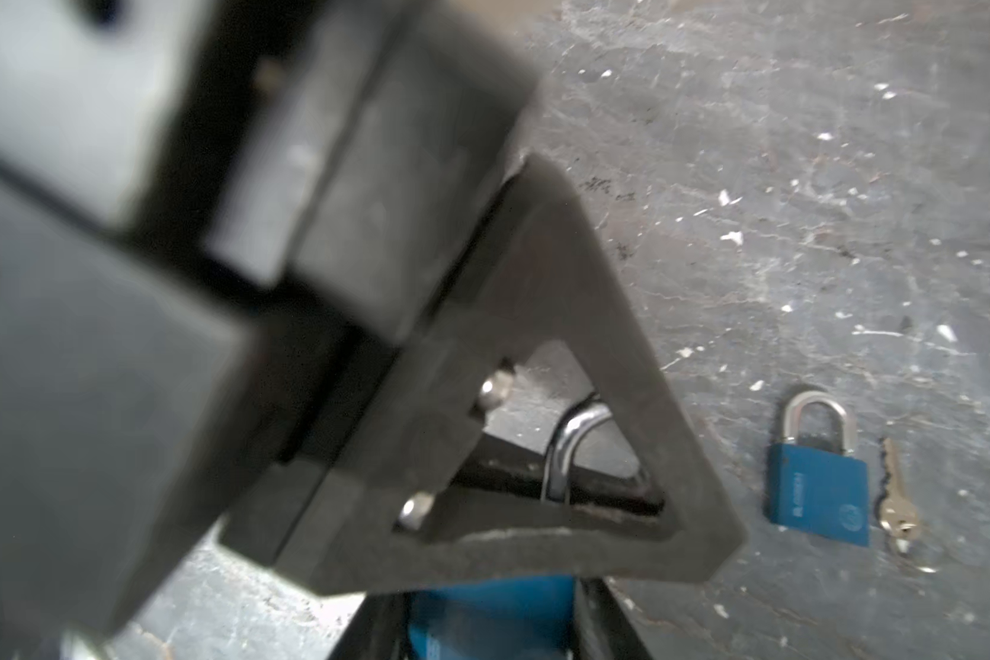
Prompt: Would turning the camera to the left make the dark blue padlock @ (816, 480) drift toward the edge of the frame?
Response: Yes

Prompt: With x increasing rightward, is the step dx from the dark blue padlock to the image centre positive?
Response: No

